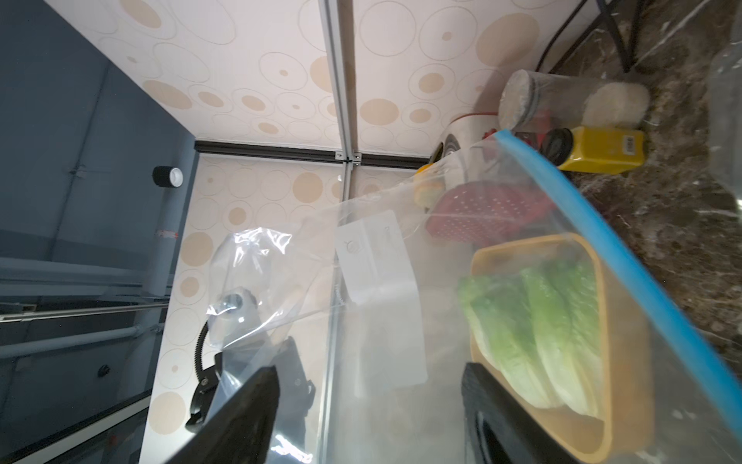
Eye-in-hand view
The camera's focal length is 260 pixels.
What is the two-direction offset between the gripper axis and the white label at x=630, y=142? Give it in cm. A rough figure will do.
right: 31 cm, then up: 4 cm
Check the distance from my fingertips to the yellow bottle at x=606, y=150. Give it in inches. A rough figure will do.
~15 in
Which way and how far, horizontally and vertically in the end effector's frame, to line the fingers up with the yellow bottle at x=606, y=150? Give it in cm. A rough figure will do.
right: 28 cm, then up: 3 cm
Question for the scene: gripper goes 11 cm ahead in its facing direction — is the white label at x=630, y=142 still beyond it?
yes
